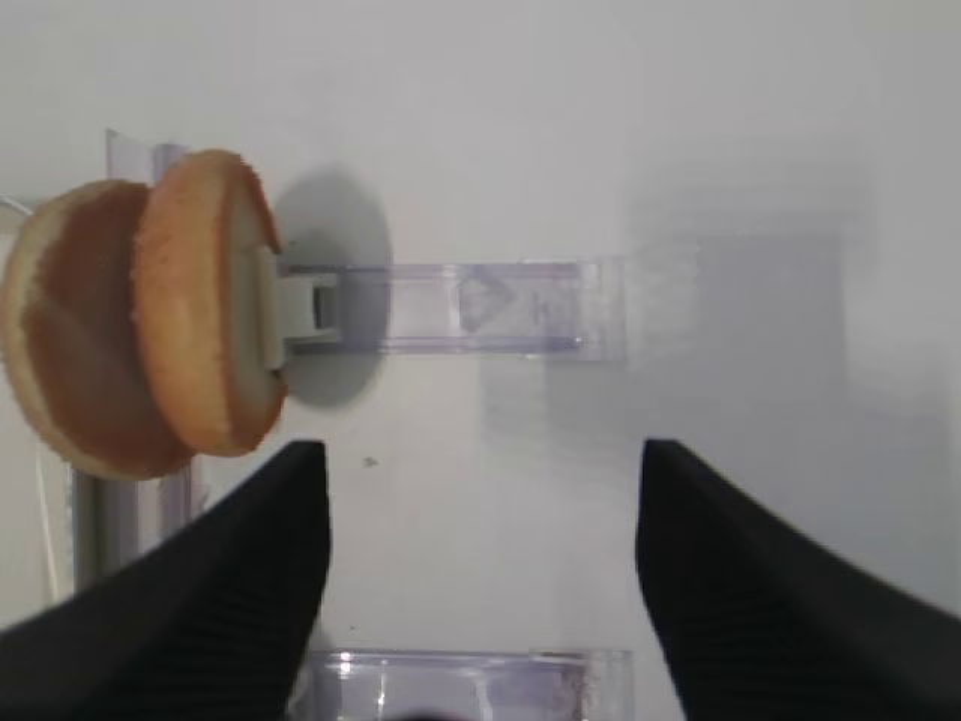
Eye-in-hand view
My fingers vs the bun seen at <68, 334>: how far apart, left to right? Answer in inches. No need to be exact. 4 inches left
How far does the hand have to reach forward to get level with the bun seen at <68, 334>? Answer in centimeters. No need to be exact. ~8 centimeters
